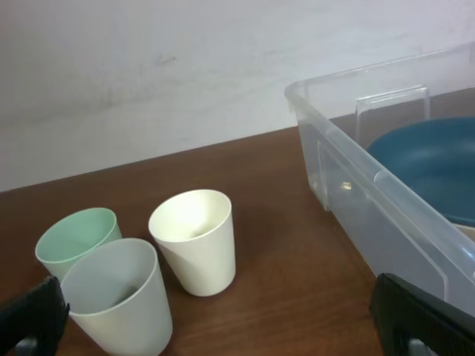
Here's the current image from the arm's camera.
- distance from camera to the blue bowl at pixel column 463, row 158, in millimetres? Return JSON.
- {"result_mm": 378}
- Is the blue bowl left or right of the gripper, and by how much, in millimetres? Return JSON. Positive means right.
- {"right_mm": 287}
